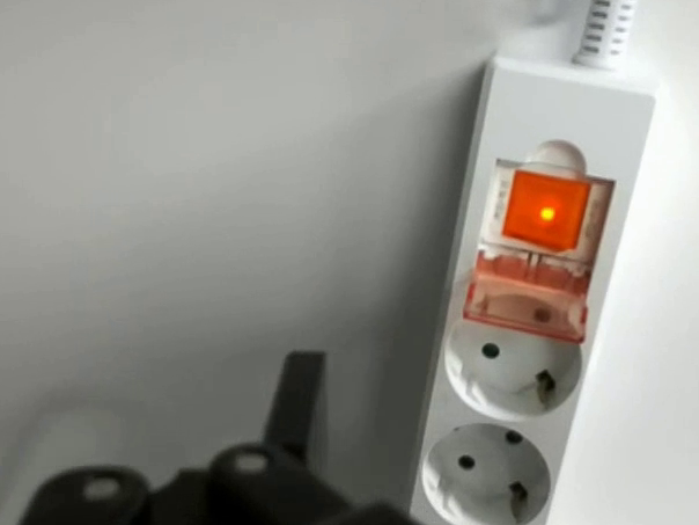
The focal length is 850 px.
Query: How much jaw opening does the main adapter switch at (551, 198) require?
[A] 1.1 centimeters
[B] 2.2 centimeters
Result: [B] 2.2 centimeters
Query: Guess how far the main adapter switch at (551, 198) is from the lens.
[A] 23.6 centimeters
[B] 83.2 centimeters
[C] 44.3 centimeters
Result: [A] 23.6 centimeters
